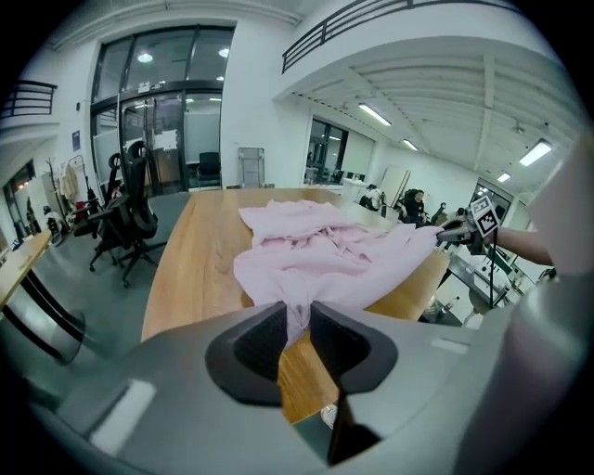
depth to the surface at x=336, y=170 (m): 5.00
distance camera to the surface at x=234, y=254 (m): 0.34
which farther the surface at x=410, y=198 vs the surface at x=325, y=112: surface at x=325, y=112
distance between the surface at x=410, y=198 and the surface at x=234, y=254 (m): 3.97
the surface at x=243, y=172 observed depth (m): 3.23
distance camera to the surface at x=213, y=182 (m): 3.07
